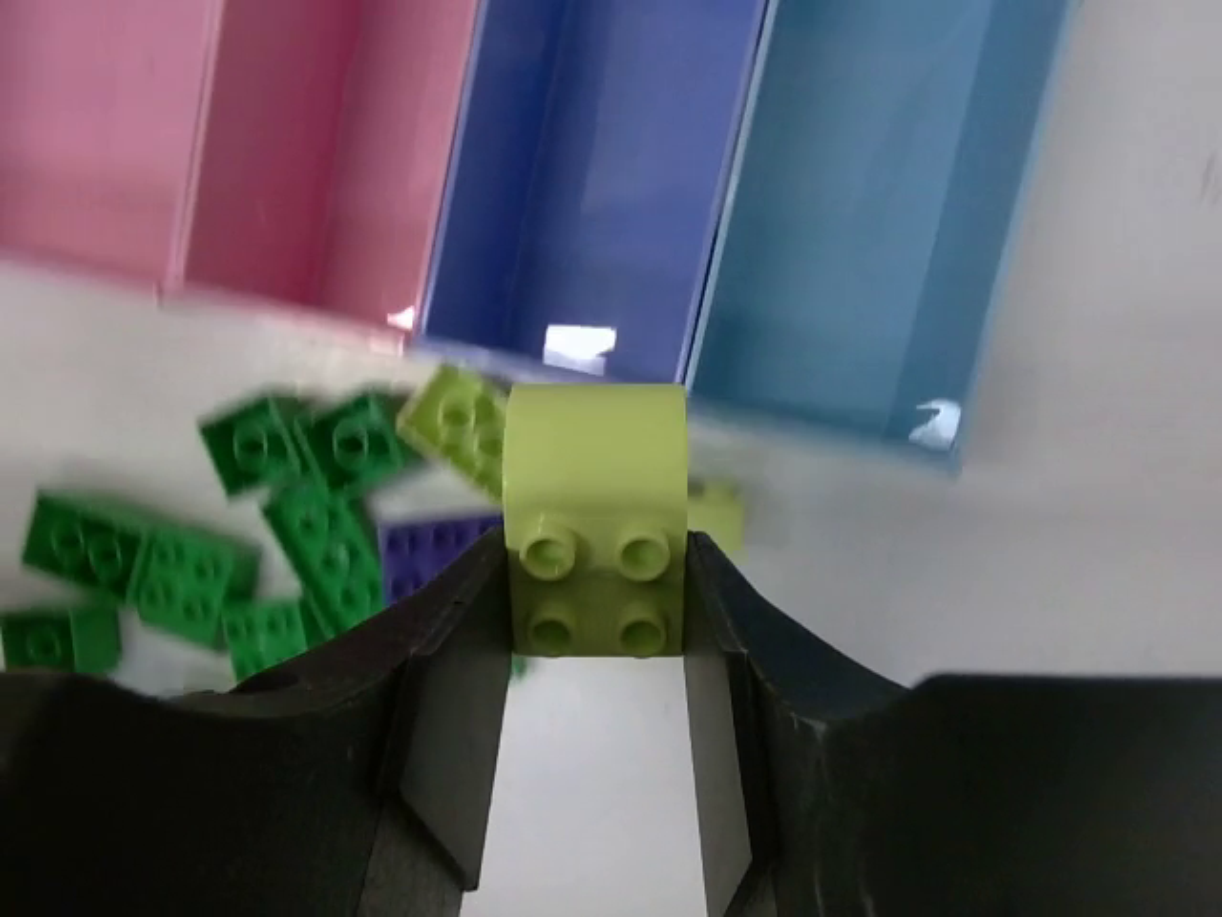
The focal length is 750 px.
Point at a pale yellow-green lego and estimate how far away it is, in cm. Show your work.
Position in the image: (594, 478)
Endpoints: (594, 384), (594, 656)
Apparent span = 656 - 384 = 272 px
Actual span ≈ 5.0 cm
Depth = focal length · actual span / apparent span = 750 · 5.0 / 272 = 13.8 cm
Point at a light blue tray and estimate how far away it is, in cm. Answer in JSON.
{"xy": [898, 191], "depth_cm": 25.4}
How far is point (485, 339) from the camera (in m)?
0.253
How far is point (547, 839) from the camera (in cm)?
28.8
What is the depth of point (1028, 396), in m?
0.257
